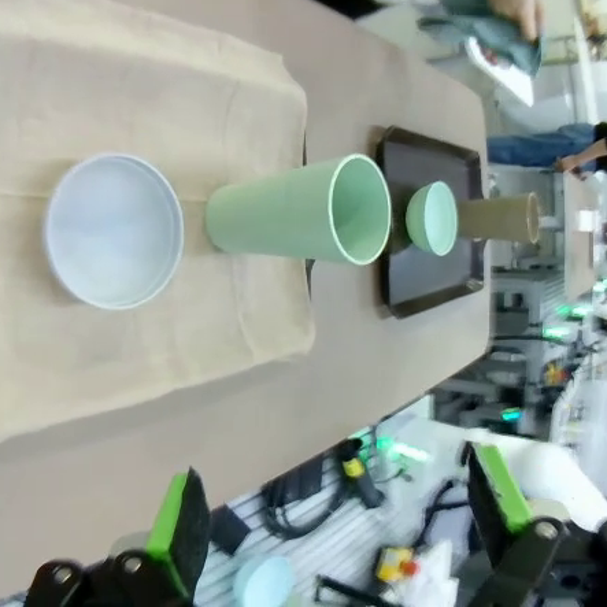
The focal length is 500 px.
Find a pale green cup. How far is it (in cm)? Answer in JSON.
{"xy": [296, 211], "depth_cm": 39.4}
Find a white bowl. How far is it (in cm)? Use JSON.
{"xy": [115, 230], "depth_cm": 39.8}
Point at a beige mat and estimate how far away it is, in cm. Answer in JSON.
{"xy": [10, 87], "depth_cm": 32.0}
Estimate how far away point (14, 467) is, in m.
0.351
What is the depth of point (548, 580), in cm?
7.9
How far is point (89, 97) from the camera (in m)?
0.382
